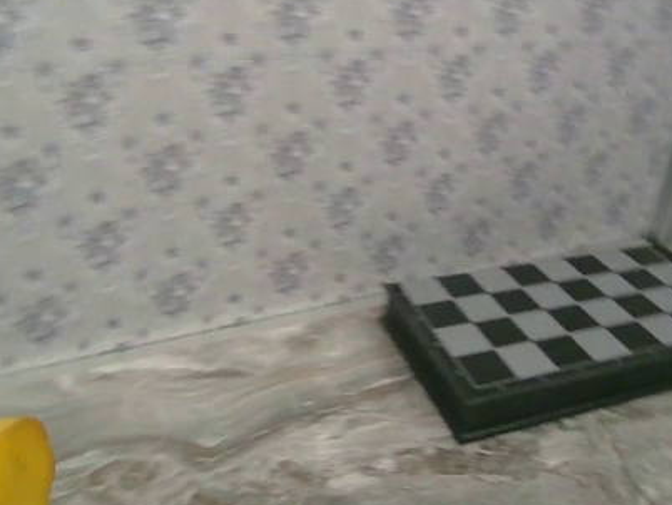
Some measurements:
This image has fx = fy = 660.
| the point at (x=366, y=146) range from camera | 65 centimeters |
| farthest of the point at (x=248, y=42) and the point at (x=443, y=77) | the point at (x=443, y=77) |
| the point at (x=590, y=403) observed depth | 57 centimeters |
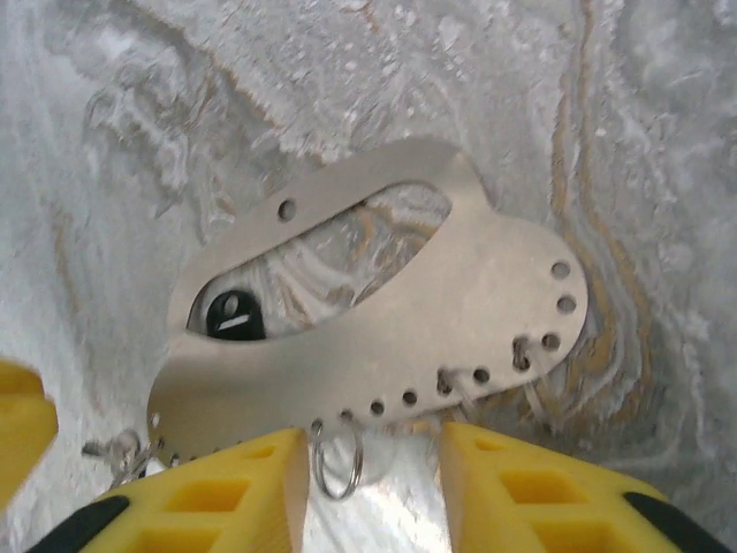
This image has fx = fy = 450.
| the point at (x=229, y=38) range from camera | 19 centimeters |
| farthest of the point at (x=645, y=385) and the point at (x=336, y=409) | the point at (x=336, y=409) |
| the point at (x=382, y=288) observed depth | 13 centimeters |
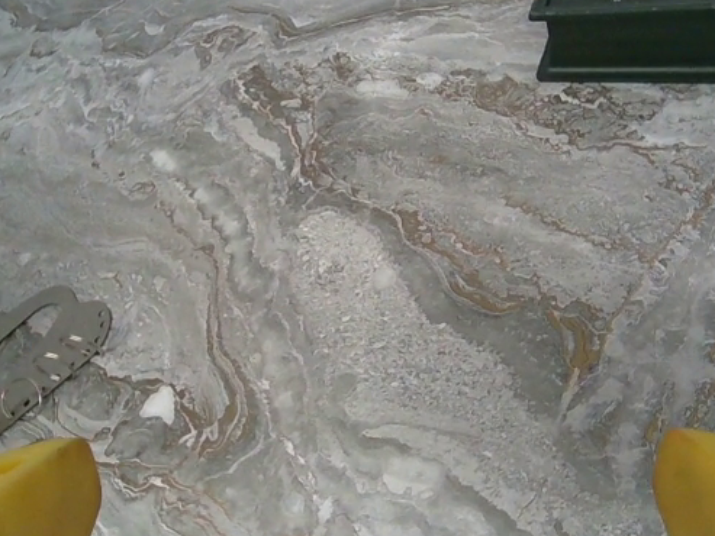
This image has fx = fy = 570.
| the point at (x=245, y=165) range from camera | 35 centimeters |
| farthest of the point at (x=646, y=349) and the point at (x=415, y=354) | the point at (x=415, y=354) |
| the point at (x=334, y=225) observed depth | 30 centimeters |
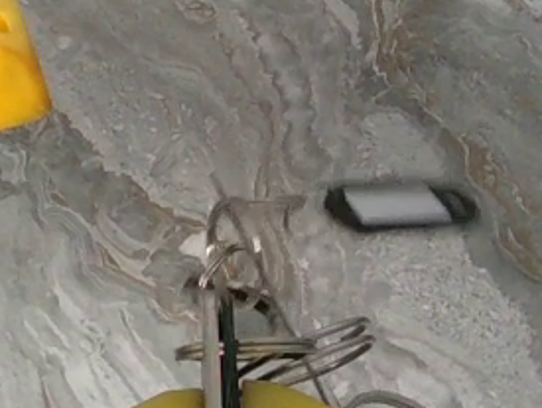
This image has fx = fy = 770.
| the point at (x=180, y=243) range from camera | 42 centimeters |
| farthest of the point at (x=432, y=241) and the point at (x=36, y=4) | the point at (x=36, y=4) |
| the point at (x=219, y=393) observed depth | 8 centimeters |
